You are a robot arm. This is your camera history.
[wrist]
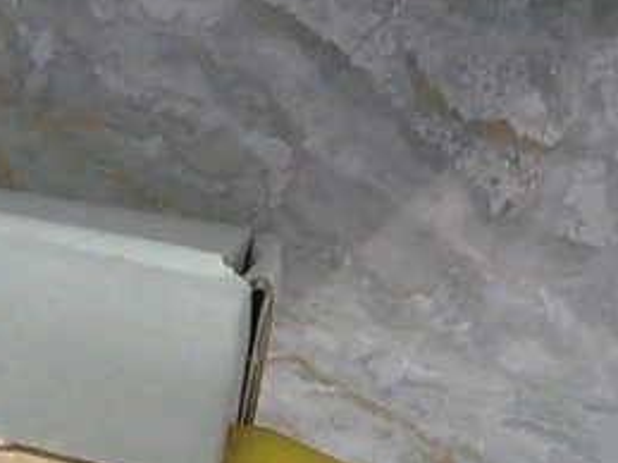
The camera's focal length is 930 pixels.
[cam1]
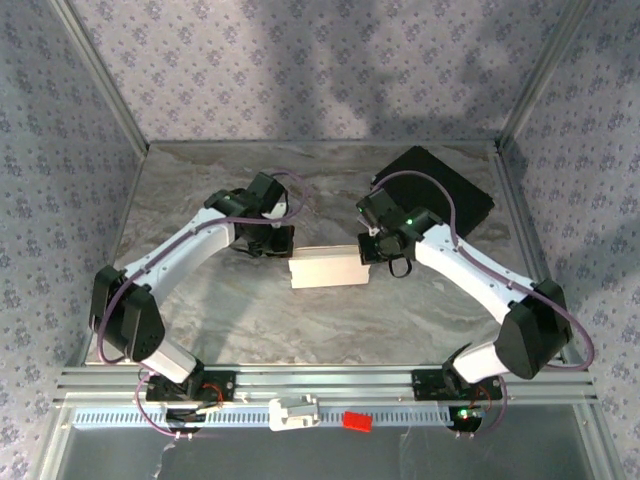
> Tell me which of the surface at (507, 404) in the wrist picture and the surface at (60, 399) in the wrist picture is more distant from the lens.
The surface at (507, 404) in the wrist picture
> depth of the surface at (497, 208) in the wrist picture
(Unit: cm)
22.7 cm
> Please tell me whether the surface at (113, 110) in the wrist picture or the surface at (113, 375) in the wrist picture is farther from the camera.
The surface at (113, 110) in the wrist picture
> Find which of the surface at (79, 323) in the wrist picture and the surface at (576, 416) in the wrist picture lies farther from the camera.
The surface at (576, 416) in the wrist picture
